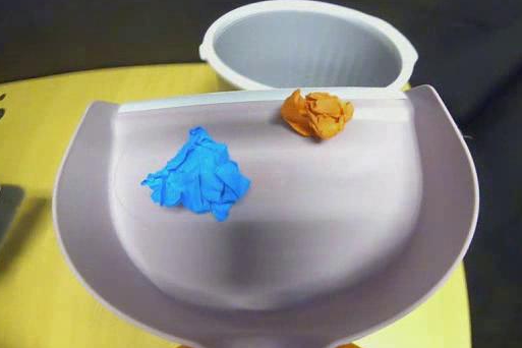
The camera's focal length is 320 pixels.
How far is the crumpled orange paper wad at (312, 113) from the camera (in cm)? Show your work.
Actual span ≈ 3.6 cm
Opposite edges: (283, 103), (345, 124)
Span in the image = √((345 - 283)² + (124 - 103)²) = 65 px
Distance = focal length · actual span / span in the image = 320 · 3.6 / 65 = 17.7 cm
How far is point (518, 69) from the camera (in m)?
0.48
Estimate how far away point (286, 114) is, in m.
0.17
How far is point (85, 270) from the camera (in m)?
0.12
